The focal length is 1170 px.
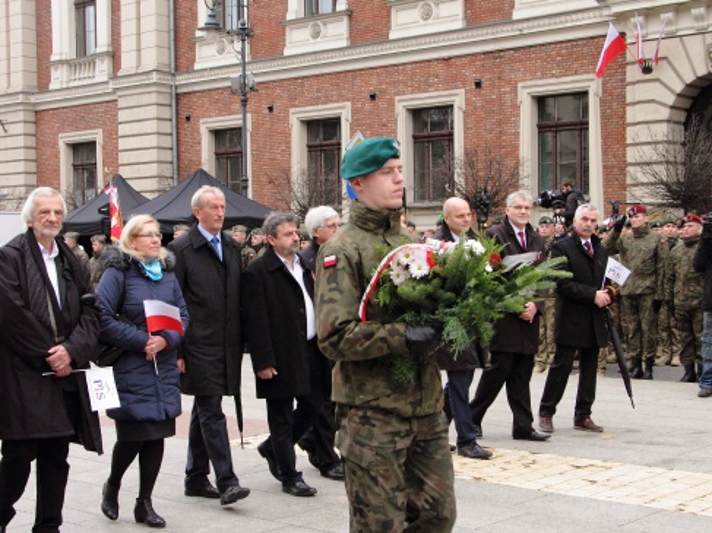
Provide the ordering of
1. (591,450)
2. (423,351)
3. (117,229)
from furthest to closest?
1. (117,229)
2. (591,450)
3. (423,351)

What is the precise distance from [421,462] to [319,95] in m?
26.5

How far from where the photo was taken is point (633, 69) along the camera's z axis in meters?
24.3

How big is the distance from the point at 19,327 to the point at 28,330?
0.05 metres

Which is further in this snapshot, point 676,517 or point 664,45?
point 664,45

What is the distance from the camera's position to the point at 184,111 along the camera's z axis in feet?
113

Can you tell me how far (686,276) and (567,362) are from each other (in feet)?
14.4

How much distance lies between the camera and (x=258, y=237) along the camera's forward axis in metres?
18.2

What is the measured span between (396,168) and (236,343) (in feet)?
11.4

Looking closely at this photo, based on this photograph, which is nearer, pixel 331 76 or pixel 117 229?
pixel 117 229

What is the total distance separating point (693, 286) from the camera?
14.3 metres

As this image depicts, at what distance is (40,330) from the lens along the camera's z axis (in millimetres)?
6503

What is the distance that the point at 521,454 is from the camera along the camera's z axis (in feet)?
31.4

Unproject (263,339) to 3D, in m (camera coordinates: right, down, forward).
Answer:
(-0.65, 0.52, 8.21)

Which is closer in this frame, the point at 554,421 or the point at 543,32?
the point at 554,421

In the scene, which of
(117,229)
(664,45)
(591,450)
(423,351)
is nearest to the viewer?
(423,351)

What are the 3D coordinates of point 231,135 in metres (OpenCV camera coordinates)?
(-3.63, -3.85, 34.03)

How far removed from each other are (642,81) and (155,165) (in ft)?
52.2

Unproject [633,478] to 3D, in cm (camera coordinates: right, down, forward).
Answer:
(203, 155, 854)

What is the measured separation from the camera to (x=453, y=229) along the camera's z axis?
9.38m

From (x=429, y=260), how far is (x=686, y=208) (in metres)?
17.8

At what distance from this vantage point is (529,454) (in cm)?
957

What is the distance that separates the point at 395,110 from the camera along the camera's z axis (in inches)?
1145
